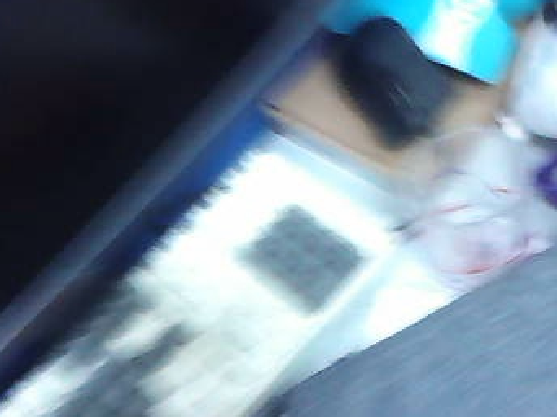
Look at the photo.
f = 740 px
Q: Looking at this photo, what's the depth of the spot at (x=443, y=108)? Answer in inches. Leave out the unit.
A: 22.1
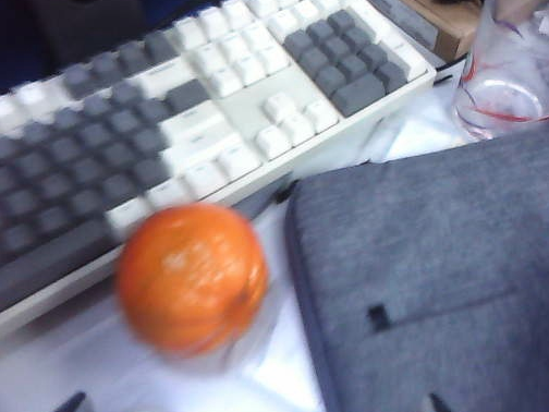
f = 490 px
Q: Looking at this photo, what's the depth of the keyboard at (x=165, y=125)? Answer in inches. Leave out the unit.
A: 12.2
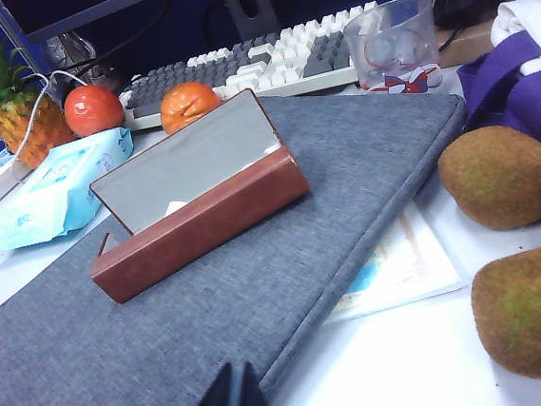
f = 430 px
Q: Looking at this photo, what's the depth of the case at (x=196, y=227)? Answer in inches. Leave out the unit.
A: 11.7
